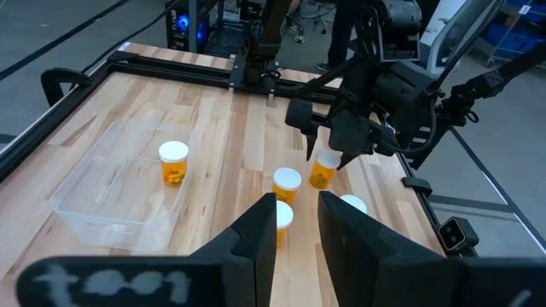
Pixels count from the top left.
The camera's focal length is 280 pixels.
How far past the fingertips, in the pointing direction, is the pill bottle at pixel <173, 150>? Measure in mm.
317 mm or so.
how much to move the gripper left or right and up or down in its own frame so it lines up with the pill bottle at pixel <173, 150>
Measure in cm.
The gripper should go 17.2 cm to the left and 8.5 cm down.
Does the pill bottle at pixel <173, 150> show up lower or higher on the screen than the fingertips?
The pill bottle at pixel <173, 150> is higher in the photo.
